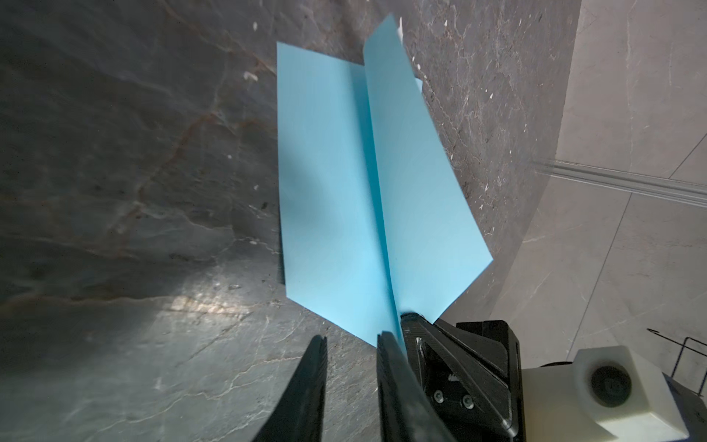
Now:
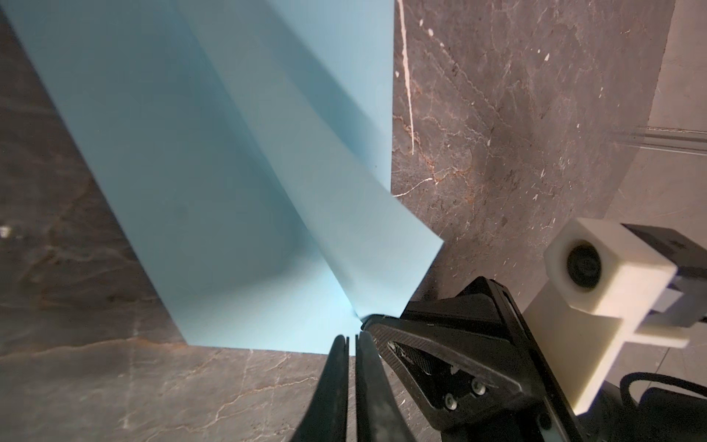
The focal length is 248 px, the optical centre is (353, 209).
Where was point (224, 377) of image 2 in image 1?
[243, 345]
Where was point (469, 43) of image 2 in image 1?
[442, 78]
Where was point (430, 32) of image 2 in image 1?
[418, 66]
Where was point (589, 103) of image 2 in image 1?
[517, 135]
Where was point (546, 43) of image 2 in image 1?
[491, 85]
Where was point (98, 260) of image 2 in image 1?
[169, 219]
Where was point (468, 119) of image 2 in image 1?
[439, 136]
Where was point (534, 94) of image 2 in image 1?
[482, 123]
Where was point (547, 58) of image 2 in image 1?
[491, 96]
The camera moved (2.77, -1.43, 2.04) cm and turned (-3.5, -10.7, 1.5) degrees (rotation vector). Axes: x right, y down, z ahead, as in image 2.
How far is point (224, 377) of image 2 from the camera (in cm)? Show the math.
In image 1: (243, 345)
Lens distortion: small, but non-square pixels can throw off triangulation
Depth by eye ≈ 10.5 cm
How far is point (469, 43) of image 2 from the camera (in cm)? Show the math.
In image 1: (442, 78)
Lens distortion: small, but non-square pixels can throw off triangulation
Depth by eye ≈ 12.8 cm
